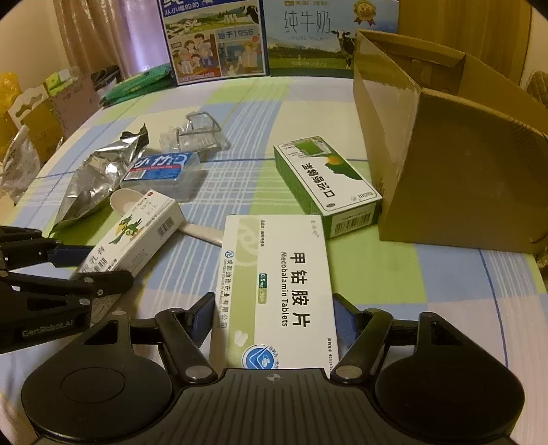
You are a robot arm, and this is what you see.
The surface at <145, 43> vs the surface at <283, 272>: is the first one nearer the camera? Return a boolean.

false

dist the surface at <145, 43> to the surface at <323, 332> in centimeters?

171

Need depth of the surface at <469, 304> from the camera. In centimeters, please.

15

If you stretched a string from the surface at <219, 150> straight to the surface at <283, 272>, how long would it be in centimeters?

22

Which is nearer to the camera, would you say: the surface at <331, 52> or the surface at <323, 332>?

surface at <323, 332>

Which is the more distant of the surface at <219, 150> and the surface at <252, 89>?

surface at <252, 89>

